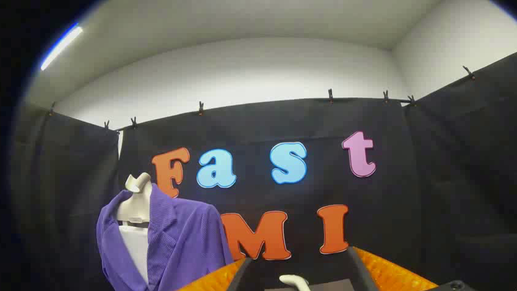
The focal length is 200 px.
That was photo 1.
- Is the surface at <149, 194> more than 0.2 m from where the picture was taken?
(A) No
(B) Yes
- (B)
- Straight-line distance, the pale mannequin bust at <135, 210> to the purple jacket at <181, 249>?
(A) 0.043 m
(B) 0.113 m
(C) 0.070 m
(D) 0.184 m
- (D)
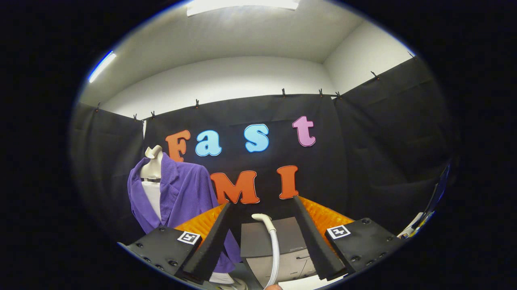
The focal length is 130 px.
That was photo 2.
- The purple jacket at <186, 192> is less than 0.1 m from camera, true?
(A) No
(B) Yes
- (A)
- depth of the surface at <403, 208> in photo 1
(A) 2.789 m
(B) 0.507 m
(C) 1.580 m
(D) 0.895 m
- (D)
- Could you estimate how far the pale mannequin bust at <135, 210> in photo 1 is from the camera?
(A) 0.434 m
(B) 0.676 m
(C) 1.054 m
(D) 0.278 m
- (A)
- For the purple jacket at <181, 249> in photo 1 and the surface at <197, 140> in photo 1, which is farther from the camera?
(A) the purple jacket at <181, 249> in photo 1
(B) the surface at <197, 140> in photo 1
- (B)
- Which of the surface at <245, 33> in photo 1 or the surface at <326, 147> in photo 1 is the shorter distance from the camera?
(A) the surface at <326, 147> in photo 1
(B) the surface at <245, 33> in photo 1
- (A)
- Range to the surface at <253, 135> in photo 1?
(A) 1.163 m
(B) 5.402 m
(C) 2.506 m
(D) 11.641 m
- (A)
